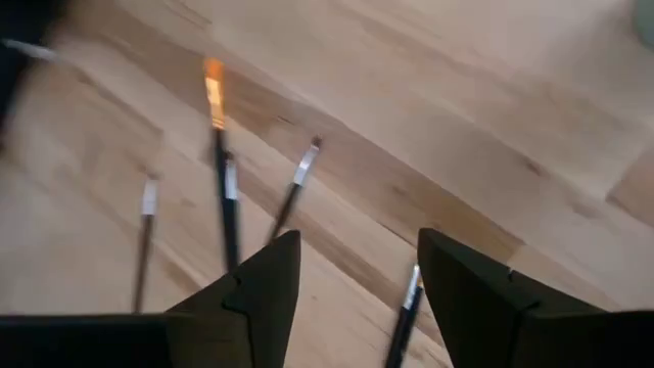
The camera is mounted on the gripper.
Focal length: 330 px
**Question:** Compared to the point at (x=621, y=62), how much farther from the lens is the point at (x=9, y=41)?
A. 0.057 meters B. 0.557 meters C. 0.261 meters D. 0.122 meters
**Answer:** D

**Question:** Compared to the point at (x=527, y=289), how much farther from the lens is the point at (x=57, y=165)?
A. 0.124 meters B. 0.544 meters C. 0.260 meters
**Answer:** C

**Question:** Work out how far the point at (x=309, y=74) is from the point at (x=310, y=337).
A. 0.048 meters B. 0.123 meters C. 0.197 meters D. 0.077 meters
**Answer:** C

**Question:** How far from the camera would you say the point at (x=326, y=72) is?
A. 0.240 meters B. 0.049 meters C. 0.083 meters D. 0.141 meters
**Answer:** A

